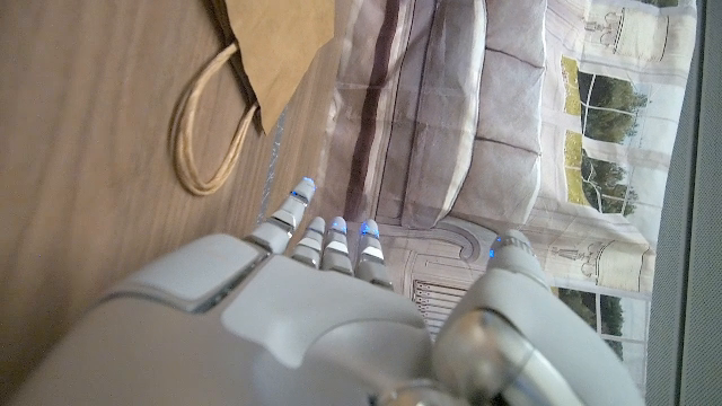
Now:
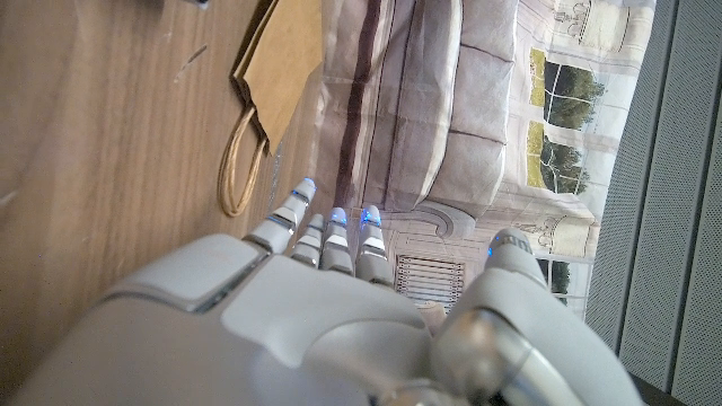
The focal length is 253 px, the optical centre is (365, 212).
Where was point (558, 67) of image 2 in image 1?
[592, 77]
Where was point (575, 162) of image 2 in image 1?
[619, 180]
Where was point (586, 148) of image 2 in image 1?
[631, 164]
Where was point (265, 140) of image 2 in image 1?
[255, 106]
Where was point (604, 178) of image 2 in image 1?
[655, 198]
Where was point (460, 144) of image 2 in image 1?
[489, 153]
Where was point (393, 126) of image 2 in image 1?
[411, 133]
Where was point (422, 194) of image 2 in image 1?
[444, 209]
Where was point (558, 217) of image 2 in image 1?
[605, 241]
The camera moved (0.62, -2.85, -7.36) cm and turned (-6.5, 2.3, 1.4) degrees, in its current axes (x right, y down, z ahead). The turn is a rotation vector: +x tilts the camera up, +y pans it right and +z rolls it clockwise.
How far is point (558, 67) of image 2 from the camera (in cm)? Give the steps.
In image 1: (592, 77)
Lens distortion: small, but non-square pixels can throw off triangulation
Depth by eye: about 67.0 cm
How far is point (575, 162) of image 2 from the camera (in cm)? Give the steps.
In image 1: (619, 180)
Lens distortion: small
Corrected for the turn = (619, 180) rotated by (6.5, -2.3, -1.4) degrees = (603, 146)
Disparity in x = 603 - 575 = 28 px
Pixels from centre = 603 - 365 = 238 px
Depth = (focal length * move right - pixels from centre * move ahead) / disparity = (253 * 0.62 - 238 * (-7.36)) / 28 = (156.86 - (-1751.68)) / 28 = 1908.54 / 28 = 68.2 cm
